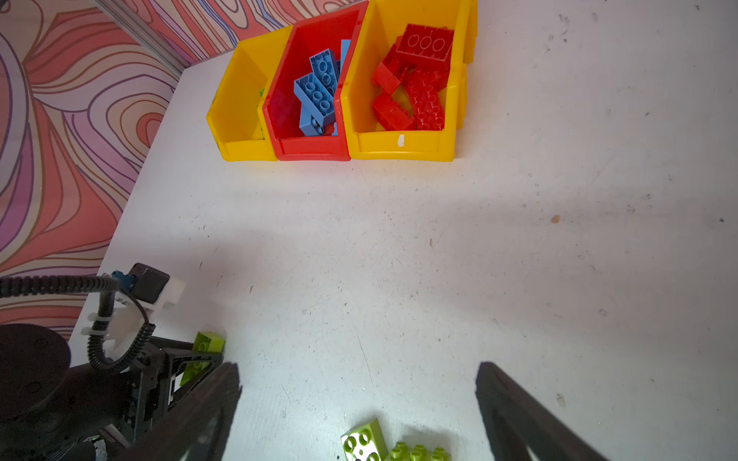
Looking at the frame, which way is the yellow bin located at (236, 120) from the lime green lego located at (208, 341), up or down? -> up
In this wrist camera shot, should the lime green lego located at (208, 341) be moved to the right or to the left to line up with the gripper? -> right
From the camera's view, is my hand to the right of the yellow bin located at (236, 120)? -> yes
